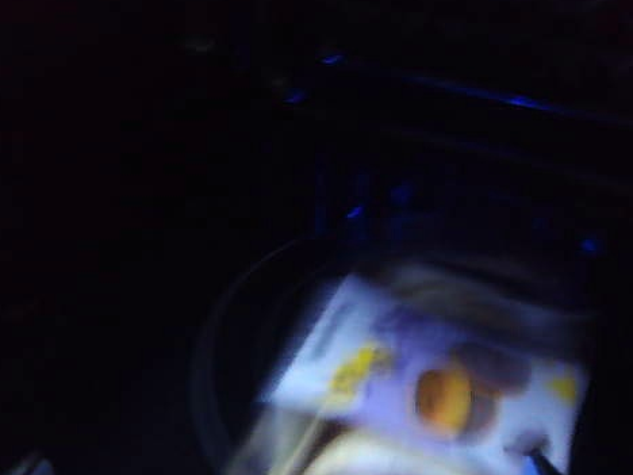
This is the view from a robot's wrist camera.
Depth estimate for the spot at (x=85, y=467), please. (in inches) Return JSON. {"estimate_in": 7.1}
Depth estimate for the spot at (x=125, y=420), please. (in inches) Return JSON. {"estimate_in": 7.5}
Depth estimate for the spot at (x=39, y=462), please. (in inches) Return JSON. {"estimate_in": 3.6}
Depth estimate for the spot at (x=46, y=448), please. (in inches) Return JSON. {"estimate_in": 7.3}
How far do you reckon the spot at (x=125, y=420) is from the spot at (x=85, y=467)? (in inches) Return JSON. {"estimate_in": 0.7}
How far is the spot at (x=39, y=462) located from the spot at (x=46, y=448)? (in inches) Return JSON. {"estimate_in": 4.2}
